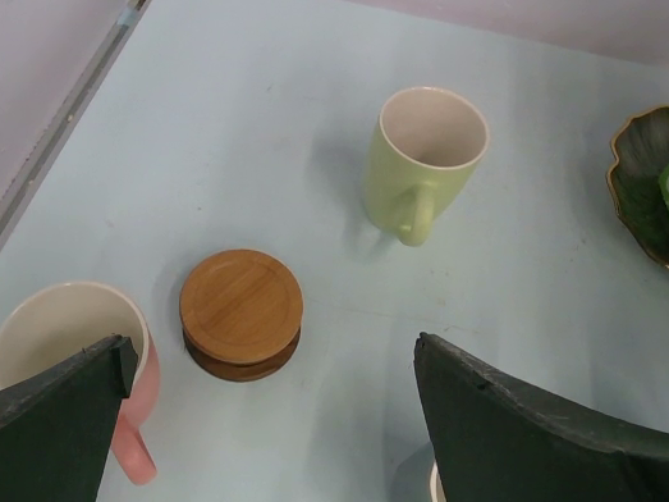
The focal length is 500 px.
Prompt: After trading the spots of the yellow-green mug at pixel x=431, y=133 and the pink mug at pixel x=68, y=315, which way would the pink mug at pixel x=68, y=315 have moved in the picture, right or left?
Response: right

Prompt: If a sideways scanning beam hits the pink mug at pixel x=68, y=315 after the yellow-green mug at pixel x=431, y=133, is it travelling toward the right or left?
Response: left

